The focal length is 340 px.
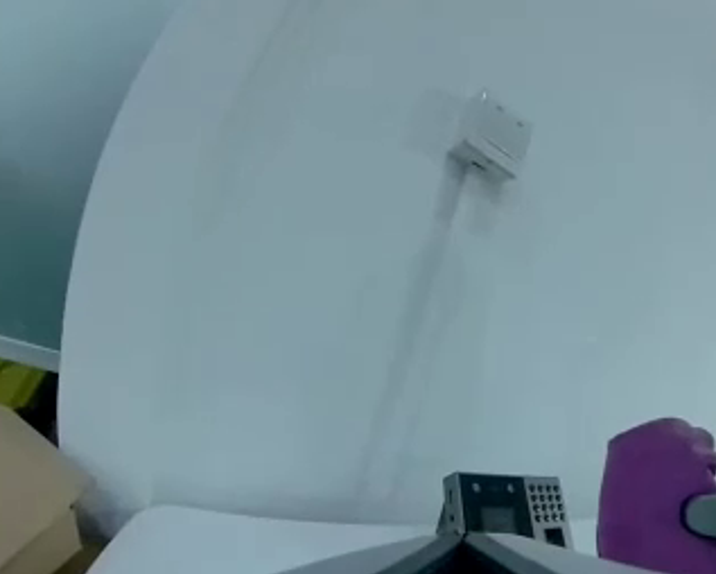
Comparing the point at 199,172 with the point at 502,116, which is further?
the point at 502,116

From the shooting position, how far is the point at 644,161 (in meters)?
0.53

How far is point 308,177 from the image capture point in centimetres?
37.2

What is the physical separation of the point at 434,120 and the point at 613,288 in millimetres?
428

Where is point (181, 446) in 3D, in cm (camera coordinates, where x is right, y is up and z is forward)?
(-18.9, -15.1, 32.5)

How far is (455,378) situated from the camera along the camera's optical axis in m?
0.43

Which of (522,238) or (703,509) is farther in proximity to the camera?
(522,238)

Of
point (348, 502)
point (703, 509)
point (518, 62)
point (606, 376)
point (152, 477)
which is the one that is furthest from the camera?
point (606, 376)

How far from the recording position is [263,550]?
0.911 ft

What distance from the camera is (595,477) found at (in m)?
0.53

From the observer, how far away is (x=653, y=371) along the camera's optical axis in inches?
22.73

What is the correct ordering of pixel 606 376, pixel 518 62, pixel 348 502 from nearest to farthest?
pixel 348 502, pixel 518 62, pixel 606 376

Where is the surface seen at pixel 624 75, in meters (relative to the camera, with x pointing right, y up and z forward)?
(0.466, 0.447, 0.507)

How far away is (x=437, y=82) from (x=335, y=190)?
193mm

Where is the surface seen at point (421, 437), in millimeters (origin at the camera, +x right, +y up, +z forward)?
(78, -197, 413)

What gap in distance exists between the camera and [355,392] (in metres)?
0.39

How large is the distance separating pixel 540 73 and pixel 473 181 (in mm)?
229

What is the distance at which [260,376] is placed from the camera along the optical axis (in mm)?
358

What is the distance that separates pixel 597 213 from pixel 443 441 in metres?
0.46

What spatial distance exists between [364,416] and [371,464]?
67 mm

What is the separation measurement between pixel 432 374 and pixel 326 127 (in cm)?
31.2

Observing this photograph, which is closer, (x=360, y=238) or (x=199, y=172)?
(x=199, y=172)

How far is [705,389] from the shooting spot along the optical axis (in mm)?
711
